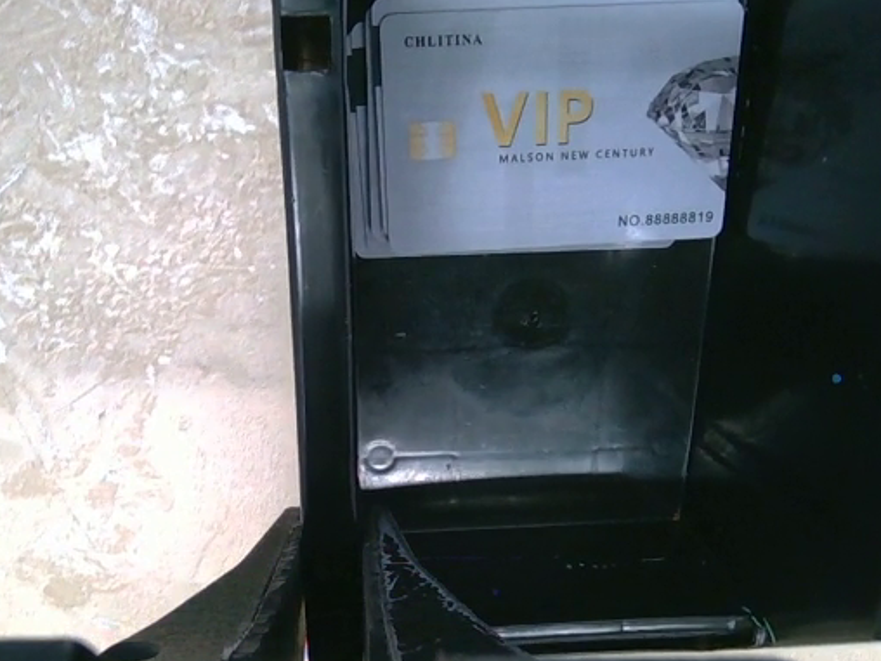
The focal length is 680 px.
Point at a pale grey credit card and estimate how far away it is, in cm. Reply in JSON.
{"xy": [564, 124], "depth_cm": 16.6}
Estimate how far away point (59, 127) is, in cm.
16.7
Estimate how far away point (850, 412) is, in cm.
14.1
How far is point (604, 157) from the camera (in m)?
0.17
